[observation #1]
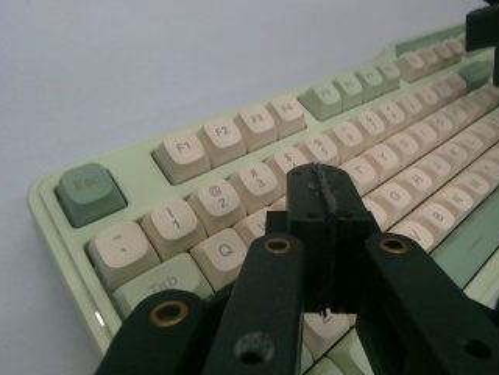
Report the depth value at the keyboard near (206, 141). 14.6 cm
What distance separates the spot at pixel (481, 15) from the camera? 19.2 cm
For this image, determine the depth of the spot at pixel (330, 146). 15.8 cm
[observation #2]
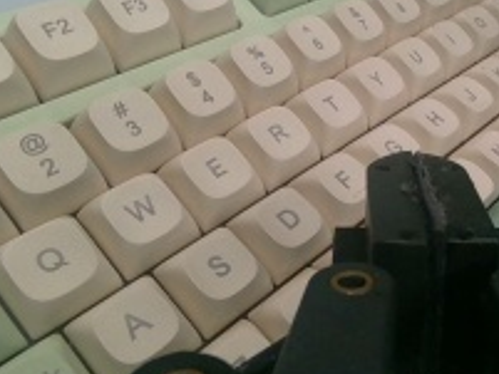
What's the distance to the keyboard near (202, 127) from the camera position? 12.9 cm
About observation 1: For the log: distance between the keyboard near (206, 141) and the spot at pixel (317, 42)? 19.6 cm
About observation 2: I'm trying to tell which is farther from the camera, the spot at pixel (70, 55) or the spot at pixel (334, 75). The spot at pixel (334, 75)
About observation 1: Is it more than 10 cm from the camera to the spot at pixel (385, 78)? Yes
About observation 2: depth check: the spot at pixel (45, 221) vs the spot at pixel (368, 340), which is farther The spot at pixel (45, 221)
